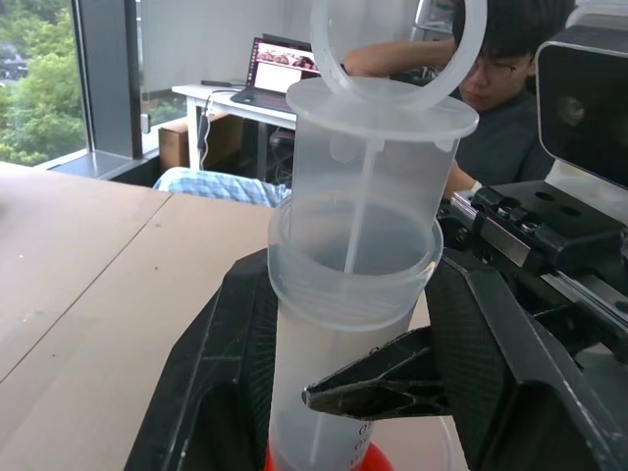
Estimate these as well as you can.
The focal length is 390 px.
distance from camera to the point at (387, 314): 0.09 meters
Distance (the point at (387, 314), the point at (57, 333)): 0.33 meters
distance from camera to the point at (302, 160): 0.08 meters
